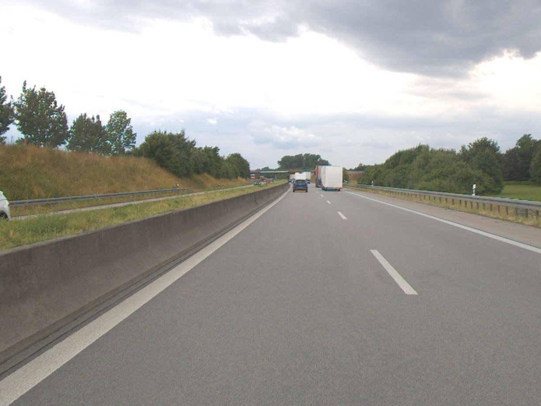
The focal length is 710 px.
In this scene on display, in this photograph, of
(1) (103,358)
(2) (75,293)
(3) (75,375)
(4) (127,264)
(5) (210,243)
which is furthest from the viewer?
(5) (210,243)

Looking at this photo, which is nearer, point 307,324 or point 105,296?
point 307,324

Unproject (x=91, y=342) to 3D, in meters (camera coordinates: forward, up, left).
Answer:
(6.84, -1.24, 1.67)

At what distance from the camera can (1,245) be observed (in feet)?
26.0

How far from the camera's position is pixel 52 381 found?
5.58 m

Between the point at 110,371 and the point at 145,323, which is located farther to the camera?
the point at 145,323

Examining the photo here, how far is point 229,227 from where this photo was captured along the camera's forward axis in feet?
72.8

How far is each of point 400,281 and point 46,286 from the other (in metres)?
5.23

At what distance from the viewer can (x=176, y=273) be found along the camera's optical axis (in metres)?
11.7

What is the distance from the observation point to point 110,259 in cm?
996

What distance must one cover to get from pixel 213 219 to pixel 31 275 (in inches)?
506

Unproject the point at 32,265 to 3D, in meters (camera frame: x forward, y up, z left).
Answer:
(7.32, -0.59, 2.37)

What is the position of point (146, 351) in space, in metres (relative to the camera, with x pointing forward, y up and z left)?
(6.47, -1.26, 1.10)

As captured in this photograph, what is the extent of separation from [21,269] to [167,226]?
6.89 meters

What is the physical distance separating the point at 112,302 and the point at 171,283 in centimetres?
170

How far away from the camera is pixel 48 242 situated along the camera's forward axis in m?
8.02

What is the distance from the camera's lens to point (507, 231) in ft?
67.8

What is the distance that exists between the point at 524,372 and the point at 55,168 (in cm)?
6578

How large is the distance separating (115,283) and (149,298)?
1.89 ft

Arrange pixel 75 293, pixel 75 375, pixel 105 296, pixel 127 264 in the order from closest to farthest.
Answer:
pixel 75 375, pixel 75 293, pixel 105 296, pixel 127 264

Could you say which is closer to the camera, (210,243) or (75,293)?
(75,293)

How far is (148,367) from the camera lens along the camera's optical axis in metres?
5.87

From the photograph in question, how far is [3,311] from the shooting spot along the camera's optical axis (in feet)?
21.4
